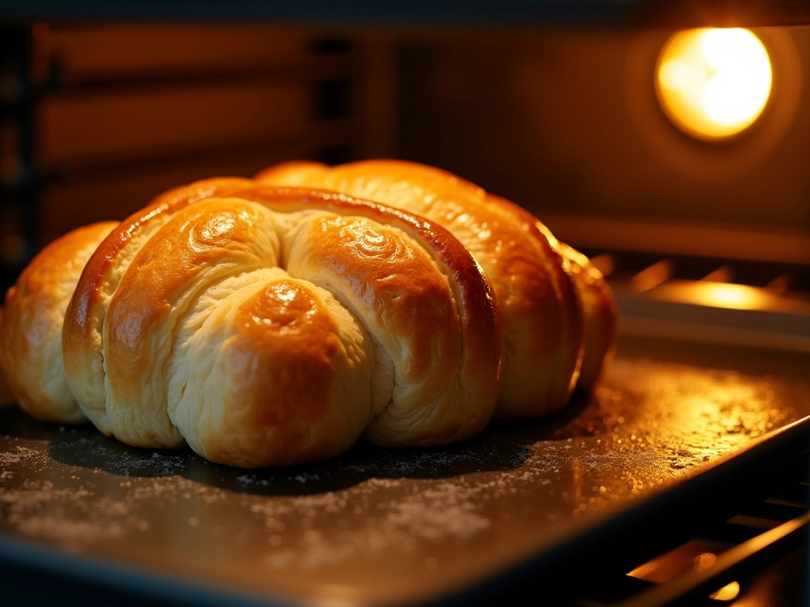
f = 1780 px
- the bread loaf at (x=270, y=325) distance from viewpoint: 24.7 inches.
